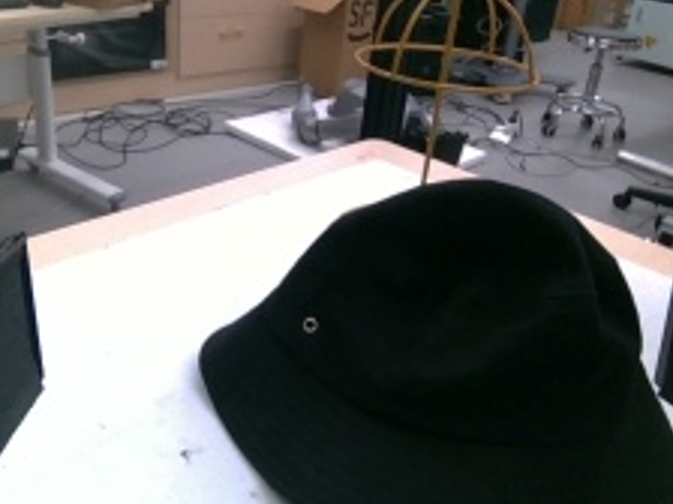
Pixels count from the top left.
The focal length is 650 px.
Prompt: What is the depth value of the point at (x=202, y=214)?
(a) 3.6 feet (b) 0.8 feet (c) 2.2 feet (d) 1.4 feet
Response: (c) 2.2 feet

Prompt: Which one's further back, the point at (x=665, y=232) or the point at (x=268, y=379)?
(a) the point at (x=665, y=232) (b) the point at (x=268, y=379)
Response: (a) the point at (x=665, y=232)

Prompt: How far from the camera would you say the point at (x=163, y=34) is?
(a) 9.9 feet (b) 17.1 feet (c) 3.3 feet (d) 5.7 feet
Response: (a) 9.9 feet

Prompt: Is the camera more than 2.6 feet away from the point at (x=163, y=361)?
(a) No (b) Yes
Response: (a) No

Prompt: I'd like the distance from the camera to the point at (x=608, y=208).
(a) 5.7 feet (b) 3.7 feet (c) 2.4 feet (d) 8.7 feet
Response: (d) 8.7 feet

Prompt: From the camera, how far is the point at (x=4, y=124)?
(a) 5.6 feet (b) 8.0 feet
Response: (b) 8.0 feet

Prompt: I want to know how far the point at (x=202, y=214) is from the point at (x=4, y=124).
(a) 12.3 feet (b) 4.1 feet (c) 21.2 feet (d) 7.1 feet
Response: (d) 7.1 feet

